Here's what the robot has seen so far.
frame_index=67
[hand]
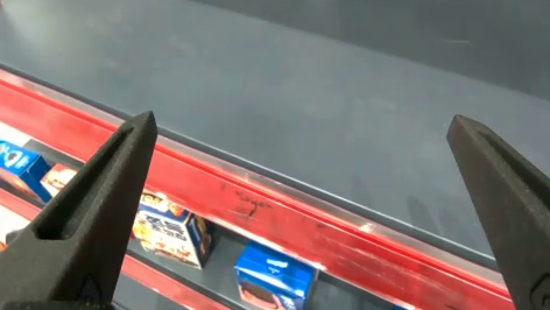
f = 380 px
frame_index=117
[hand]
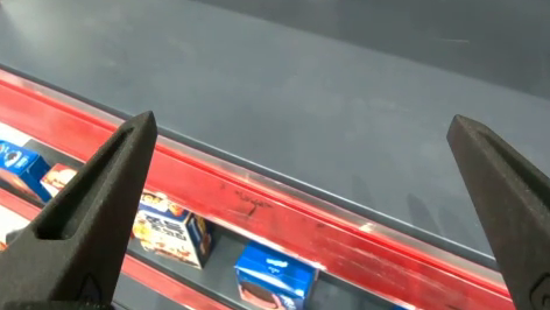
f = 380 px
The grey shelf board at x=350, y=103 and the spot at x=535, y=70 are 16.5 centimeters apart.
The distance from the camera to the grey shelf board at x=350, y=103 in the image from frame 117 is 29.9 centimeters.
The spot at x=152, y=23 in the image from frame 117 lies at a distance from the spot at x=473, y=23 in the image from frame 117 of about 30.5 centimeters.
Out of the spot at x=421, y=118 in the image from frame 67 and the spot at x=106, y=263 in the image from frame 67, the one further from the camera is the spot at x=421, y=118 in the image from frame 67.
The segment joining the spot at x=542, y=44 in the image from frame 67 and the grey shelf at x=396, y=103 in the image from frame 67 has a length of 16.2 centimeters.
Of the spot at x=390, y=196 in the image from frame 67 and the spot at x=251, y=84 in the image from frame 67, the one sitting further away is the spot at x=251, y=84 in the image from frame 67.
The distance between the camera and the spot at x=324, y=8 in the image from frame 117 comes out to 37.0 centimeters.
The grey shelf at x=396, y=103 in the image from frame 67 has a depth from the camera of 30.0 centimeters.
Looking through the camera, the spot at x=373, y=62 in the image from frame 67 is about 32.6 centimeters away.
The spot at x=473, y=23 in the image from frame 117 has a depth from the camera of 35.7 centimeters.
